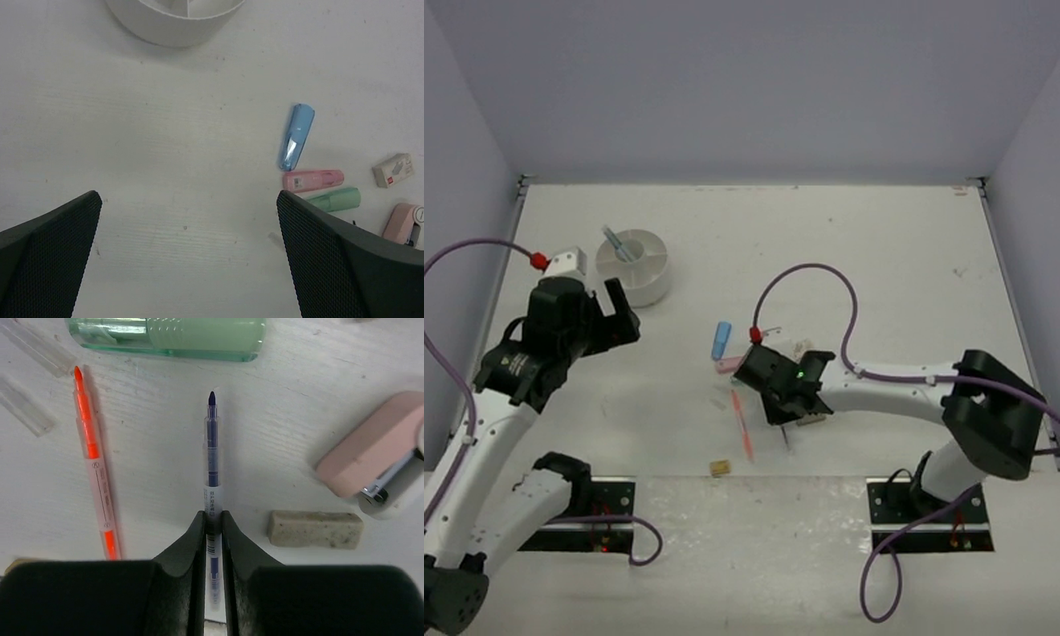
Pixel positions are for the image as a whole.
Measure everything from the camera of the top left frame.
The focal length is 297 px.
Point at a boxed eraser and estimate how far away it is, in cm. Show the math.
Pixel: (393, 170)
Edges: (374, 179), (412, 160)
Size in the image = √((412 - 374)² + (179 - 160)²) = 42 px
Real size ≈ 5.9 cm
Depth = focal length · real size / size in the image = 297 · 5.9 / 42 = 41.7 cm
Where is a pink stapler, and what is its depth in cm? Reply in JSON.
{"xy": [403, 223], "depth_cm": 39.5}
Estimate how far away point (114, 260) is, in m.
0.32
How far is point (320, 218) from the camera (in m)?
0.10
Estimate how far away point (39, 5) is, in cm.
29.5
